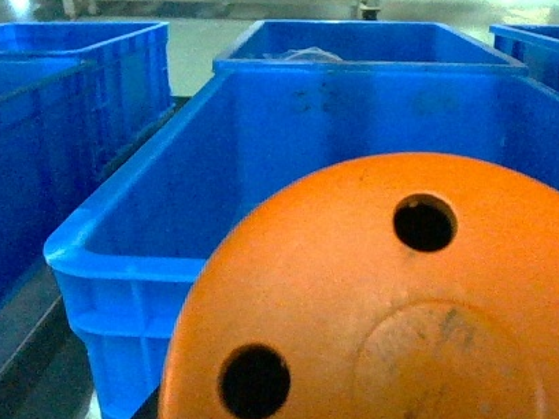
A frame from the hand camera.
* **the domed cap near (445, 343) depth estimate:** 66 millimeters
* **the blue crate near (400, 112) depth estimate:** 588 millimeters
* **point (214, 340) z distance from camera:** 72 millimeters
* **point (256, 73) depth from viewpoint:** 582 millimeters
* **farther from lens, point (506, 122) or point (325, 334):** point (506, 122)
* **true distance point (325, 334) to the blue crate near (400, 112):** 547 millimeters
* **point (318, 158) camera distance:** 610 millimeters
